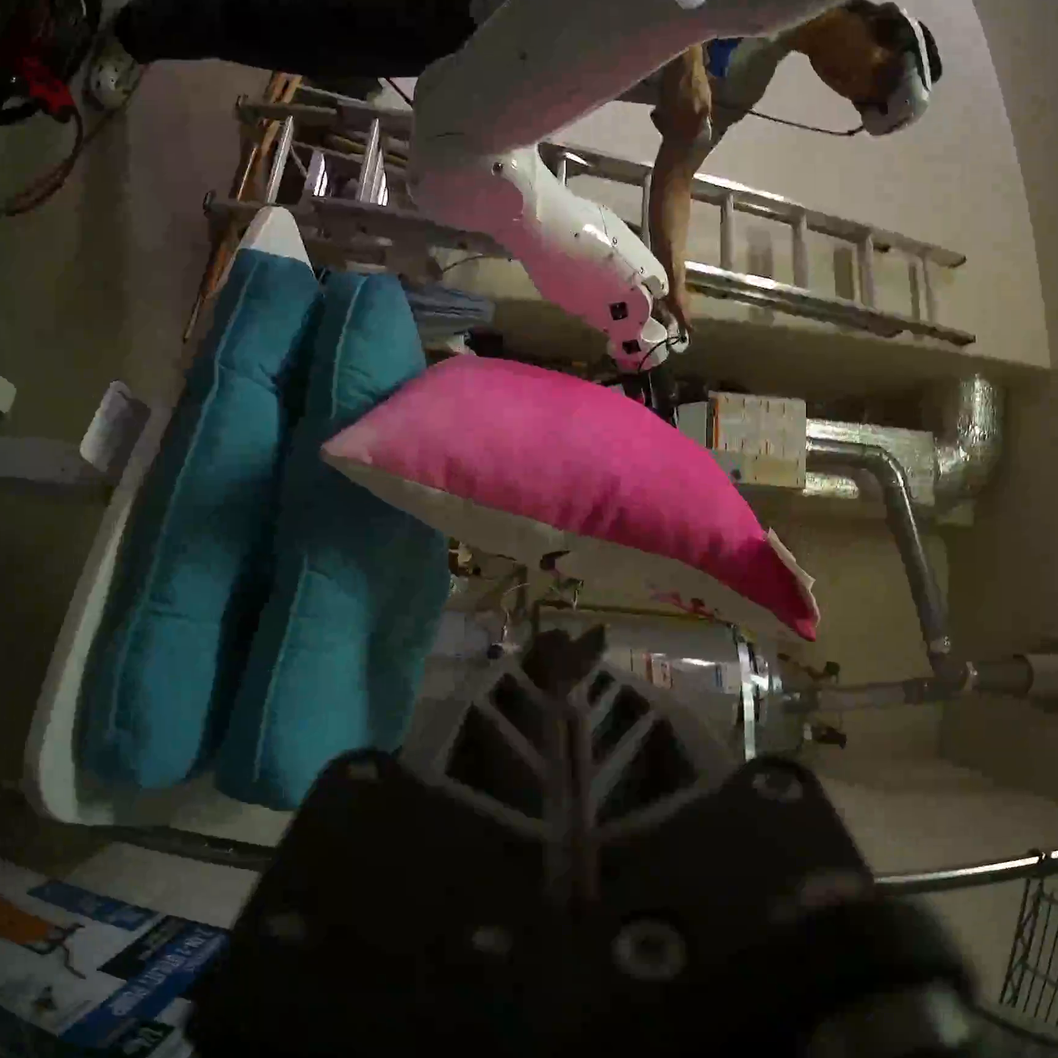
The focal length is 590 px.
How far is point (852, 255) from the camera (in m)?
2.186
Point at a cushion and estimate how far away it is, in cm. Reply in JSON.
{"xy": [189, 582], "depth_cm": 42.8}
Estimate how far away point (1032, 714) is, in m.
2.144
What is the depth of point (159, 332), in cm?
148.4
